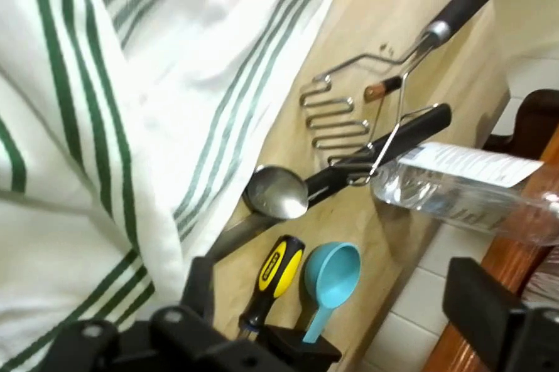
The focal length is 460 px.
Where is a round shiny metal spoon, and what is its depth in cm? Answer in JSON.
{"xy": [277, 192], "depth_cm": 39.3}
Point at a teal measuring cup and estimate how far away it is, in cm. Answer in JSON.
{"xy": [332, 268], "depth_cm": 48.1}
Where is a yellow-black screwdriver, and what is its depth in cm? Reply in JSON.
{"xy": [279, 268], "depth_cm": 41.5}
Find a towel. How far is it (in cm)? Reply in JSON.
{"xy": [36, 202], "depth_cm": 24.7}
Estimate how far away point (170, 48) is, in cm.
30.3
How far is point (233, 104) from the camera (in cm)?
35.2
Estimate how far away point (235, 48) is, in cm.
33.4
